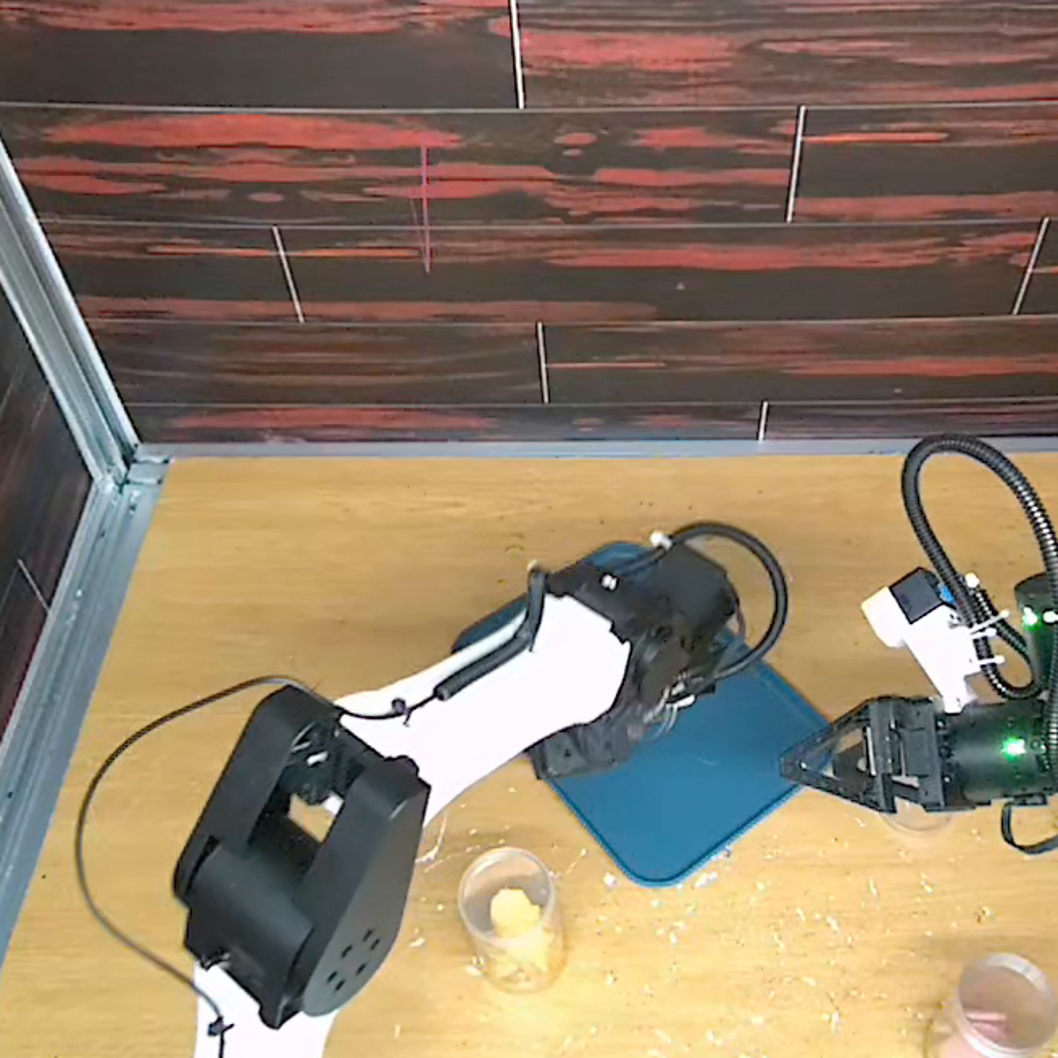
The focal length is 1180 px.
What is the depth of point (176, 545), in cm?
115.7
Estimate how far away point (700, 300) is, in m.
1.10
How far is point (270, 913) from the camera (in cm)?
52.7
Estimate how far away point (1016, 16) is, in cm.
89.2
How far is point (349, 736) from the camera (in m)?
0.54
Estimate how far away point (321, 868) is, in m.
0.52
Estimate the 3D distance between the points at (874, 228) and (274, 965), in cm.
78.8
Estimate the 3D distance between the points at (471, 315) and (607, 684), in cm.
55.5
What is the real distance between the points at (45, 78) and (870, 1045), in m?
0.96
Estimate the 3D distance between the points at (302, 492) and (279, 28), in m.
0.46
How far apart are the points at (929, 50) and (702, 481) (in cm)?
45.0
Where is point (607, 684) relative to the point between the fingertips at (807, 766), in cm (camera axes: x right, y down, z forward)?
-12.9, -6.5, -10.8
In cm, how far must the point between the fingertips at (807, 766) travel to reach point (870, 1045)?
24.0
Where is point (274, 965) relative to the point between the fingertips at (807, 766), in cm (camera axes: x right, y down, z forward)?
-27.4, 4.5, -24.7
